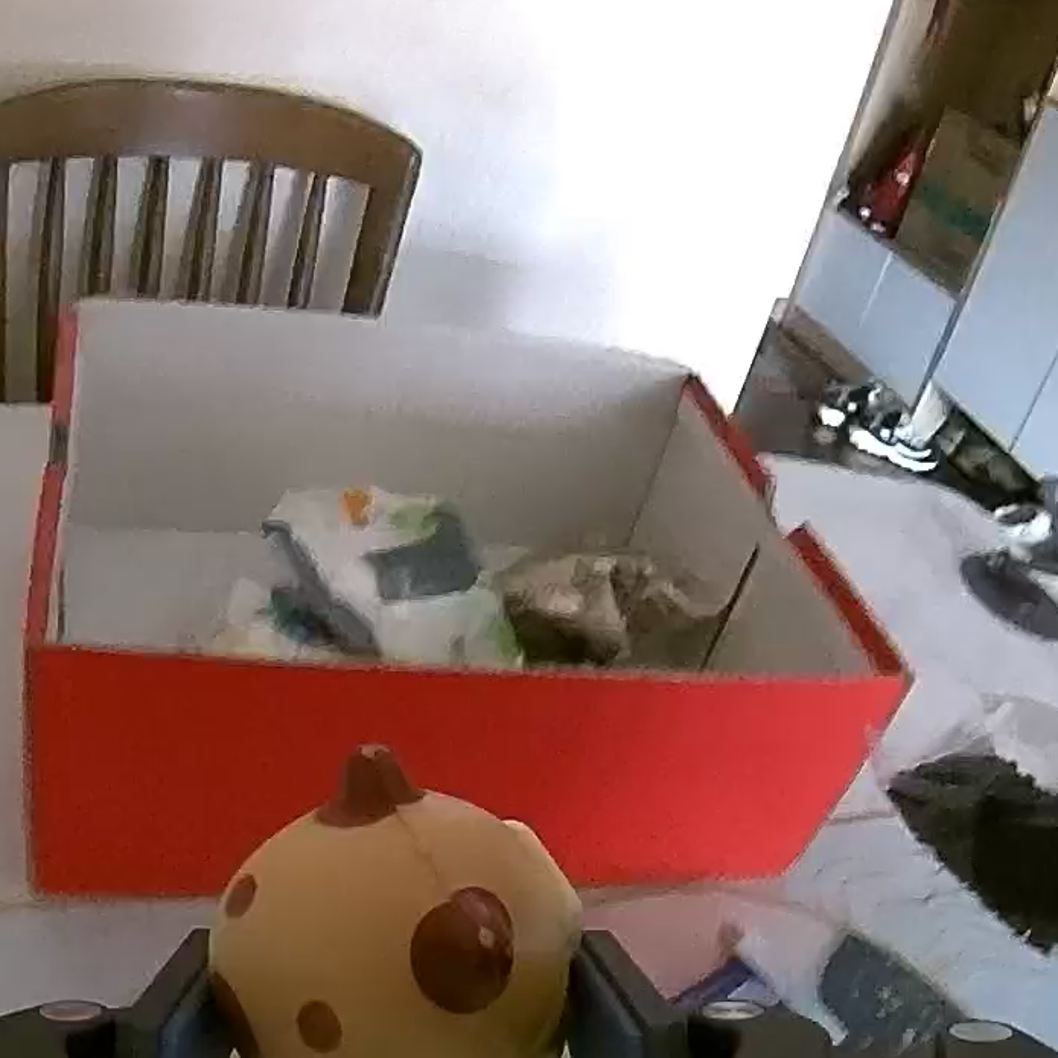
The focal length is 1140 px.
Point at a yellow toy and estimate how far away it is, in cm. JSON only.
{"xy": [390, 950], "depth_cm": 11.4}
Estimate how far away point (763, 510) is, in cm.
43.2
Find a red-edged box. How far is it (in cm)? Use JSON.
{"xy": [169, 758], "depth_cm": 31.0}
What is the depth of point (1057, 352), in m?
2.17
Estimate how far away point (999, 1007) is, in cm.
39.3
